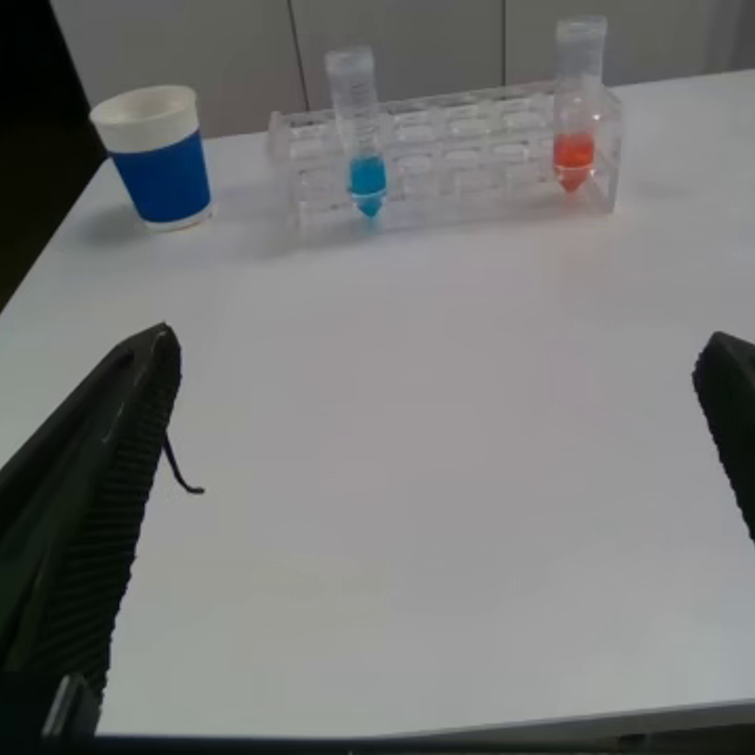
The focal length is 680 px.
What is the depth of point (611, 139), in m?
0.45
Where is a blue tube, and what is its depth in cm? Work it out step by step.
Pixel: (357, 147)
Edges: (347, 48), (377, 215)
Size in pixels = √((377 − 347)² + (215 − 48)²) = 170 px
True size ≈ 11.1 cm
Distance = focal length × true size ÷ size in pixels = 680 × 11.1 ÷ 170 = 44.4 cm
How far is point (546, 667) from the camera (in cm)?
24.5
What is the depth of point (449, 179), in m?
0.47
